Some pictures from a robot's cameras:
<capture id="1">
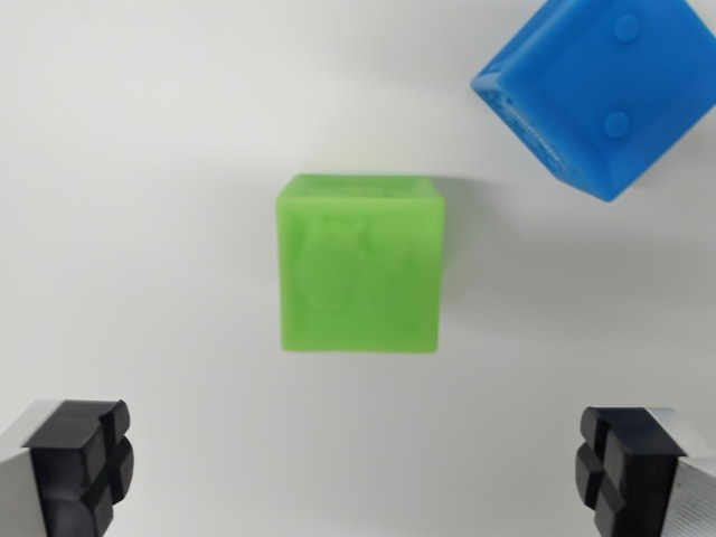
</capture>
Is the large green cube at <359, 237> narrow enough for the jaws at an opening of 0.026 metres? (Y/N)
N
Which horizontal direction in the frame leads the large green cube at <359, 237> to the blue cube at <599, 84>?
right
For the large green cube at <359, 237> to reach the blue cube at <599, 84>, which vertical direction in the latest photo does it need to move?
up
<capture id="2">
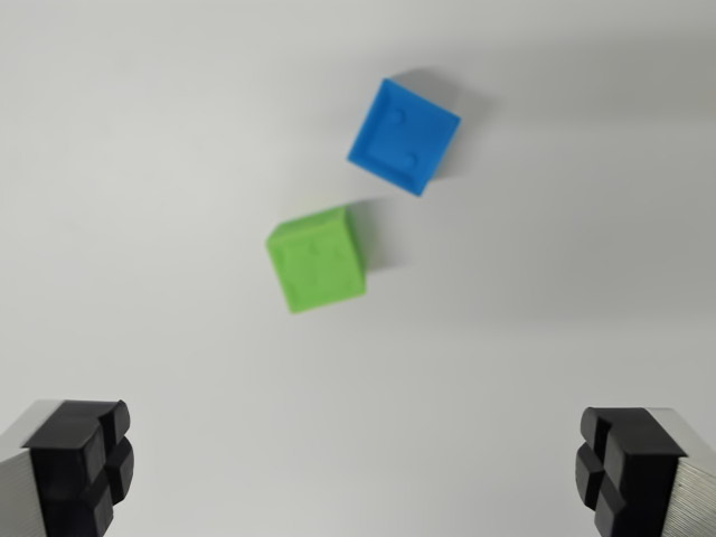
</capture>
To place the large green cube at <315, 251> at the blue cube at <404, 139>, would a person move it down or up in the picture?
up
